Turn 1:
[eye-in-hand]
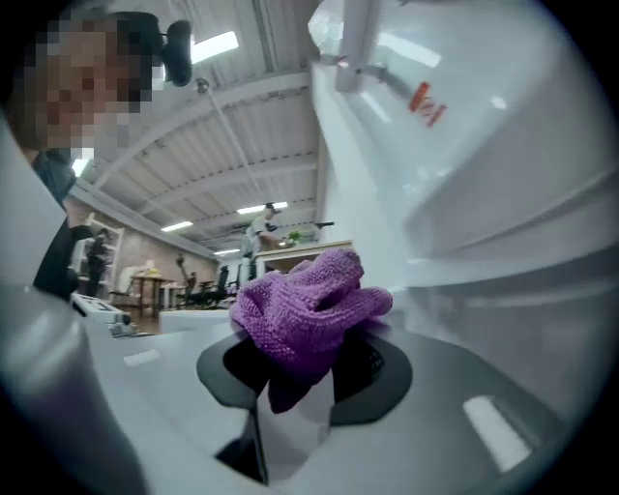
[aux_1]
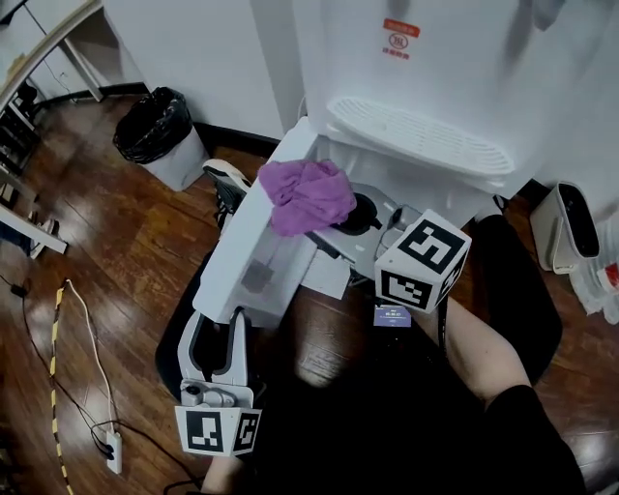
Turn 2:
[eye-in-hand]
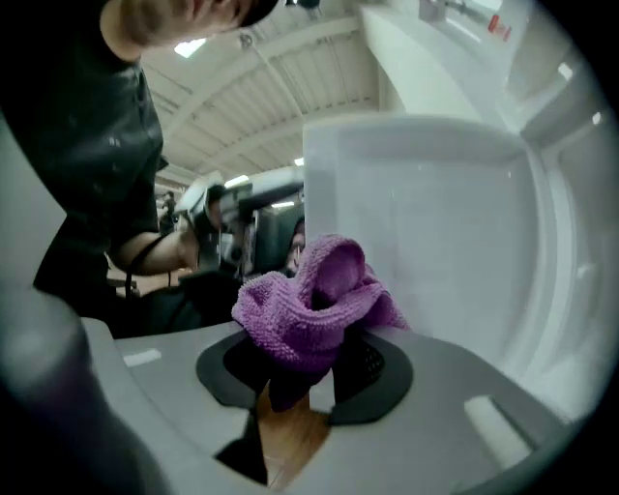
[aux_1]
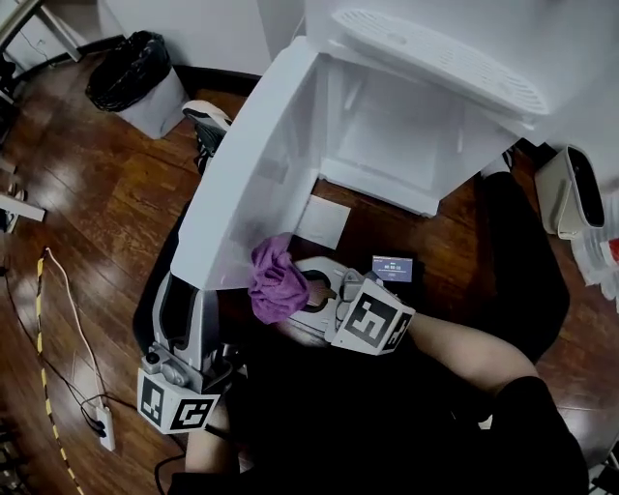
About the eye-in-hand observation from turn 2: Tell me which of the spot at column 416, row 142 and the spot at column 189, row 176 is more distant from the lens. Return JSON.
{"estimate": "spot at column 189, row 176"}
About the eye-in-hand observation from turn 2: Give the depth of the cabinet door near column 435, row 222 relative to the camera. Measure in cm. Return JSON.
{"estimate_cm": 12.1}
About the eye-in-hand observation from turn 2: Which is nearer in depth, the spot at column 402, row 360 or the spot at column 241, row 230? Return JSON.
{"estimate": "spot at column 402, row 360"}
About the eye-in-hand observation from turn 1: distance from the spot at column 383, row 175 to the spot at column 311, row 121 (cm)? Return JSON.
{"estimate_cm": 222.7}
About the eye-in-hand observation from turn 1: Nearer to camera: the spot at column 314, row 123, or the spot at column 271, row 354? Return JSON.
{"estimate": "spot at column 271, row 354"}
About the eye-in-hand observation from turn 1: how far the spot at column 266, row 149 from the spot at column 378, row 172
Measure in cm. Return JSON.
{"estimate_cm": 247.0}
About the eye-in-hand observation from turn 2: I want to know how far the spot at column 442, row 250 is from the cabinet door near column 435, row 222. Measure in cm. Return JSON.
{"estimate_cm": 3.0}
